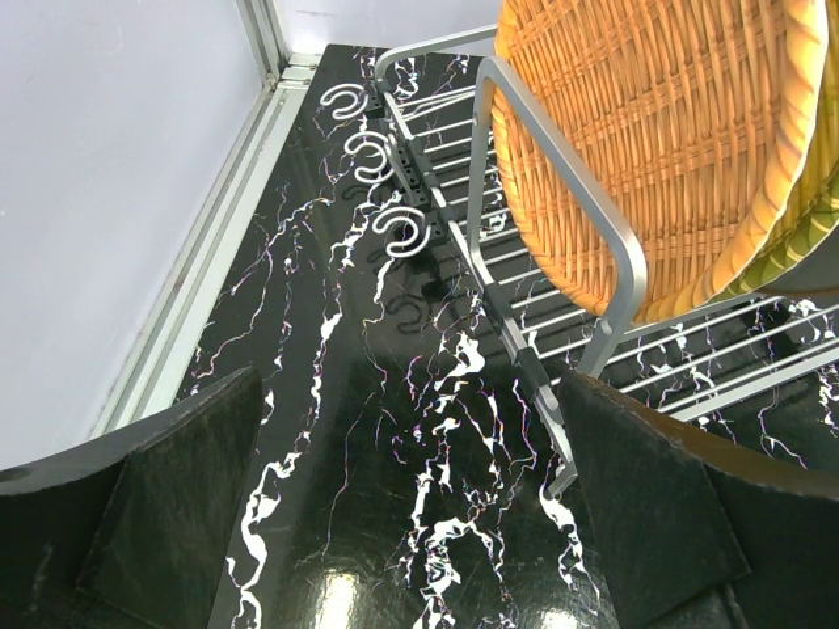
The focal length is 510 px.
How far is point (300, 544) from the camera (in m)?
0.367
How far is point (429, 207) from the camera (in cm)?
45.4
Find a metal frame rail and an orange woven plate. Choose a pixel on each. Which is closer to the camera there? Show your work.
Metal frame rail: at (540, 326), depth ≈ 44.5 cm
Orange woven plate: at (683, 98), depth ≈ 17.6 cm
Compare the depths: 17.6 < 44.5
Answer: orange woven plate
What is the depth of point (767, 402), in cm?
40.8
